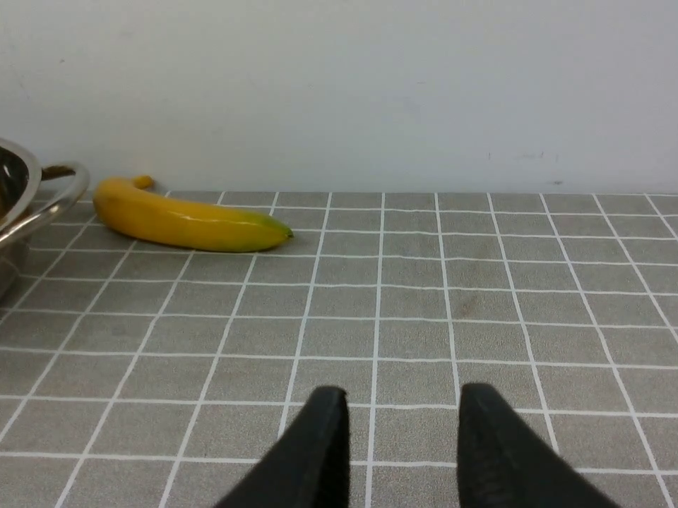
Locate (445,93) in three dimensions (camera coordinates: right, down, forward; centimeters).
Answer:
(9.1, -13.8, 54.7)

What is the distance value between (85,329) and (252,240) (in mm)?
133

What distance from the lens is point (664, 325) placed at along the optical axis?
16.06 inches

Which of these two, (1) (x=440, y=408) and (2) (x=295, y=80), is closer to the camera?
(1) (x=440, y=408)

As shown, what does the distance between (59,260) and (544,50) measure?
41.5cm

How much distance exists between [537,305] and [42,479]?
12.21 inches

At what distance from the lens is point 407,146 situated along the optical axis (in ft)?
1.887

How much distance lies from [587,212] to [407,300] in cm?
21.0

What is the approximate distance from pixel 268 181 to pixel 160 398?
28.0cm

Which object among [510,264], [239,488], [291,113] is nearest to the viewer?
[239,488]

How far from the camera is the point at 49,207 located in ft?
1.354

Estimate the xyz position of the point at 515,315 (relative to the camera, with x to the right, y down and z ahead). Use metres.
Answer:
(0.119, 0.042, 0.423)

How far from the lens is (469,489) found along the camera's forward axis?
0.105m

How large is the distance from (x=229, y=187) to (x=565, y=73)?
1.037ft

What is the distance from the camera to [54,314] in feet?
1.452

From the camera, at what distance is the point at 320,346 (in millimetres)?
405

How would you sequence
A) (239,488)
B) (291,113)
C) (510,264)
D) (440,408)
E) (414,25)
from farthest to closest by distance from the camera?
1. (291,113)
2. (414,25)
3. (510,264)
4. (440,408)
5. (239,488)

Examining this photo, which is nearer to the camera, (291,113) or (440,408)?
(440,408)

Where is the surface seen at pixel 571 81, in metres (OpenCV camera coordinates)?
(0.196, -0.146, 0.532)

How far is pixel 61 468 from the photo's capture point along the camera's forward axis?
332 millimetres

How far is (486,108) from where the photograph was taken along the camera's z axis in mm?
551

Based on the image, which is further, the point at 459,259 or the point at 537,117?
the point at 537,117

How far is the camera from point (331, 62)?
540mm
